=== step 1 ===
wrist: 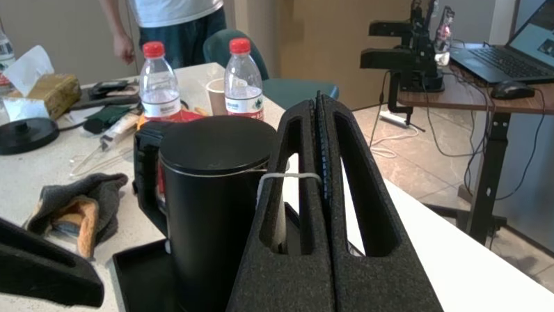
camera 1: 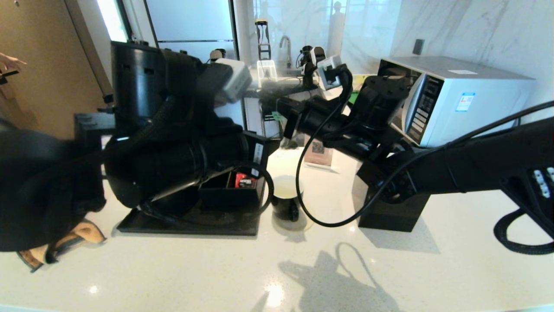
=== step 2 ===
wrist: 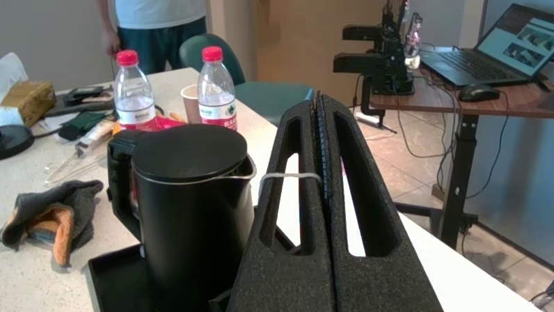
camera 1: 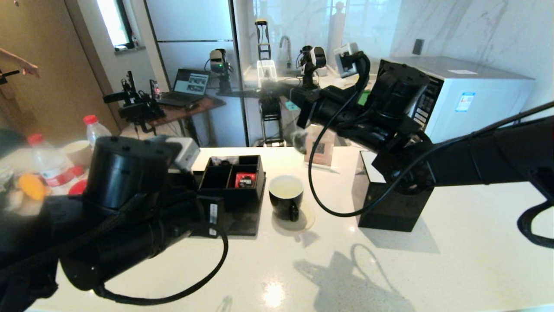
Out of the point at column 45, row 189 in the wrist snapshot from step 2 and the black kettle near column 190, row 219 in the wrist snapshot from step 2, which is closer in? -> the black kettle near column 190, row 219 in the wrist snapshot from step 2
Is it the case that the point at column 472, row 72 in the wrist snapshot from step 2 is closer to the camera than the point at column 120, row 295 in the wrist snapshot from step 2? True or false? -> false
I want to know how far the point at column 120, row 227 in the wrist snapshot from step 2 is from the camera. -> 66.8 centimeters
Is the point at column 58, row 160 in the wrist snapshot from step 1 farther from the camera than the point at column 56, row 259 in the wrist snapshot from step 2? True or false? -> true
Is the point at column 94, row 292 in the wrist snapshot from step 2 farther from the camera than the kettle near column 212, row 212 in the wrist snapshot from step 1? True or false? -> true
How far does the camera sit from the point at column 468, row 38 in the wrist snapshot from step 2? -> 166.7 centimeters
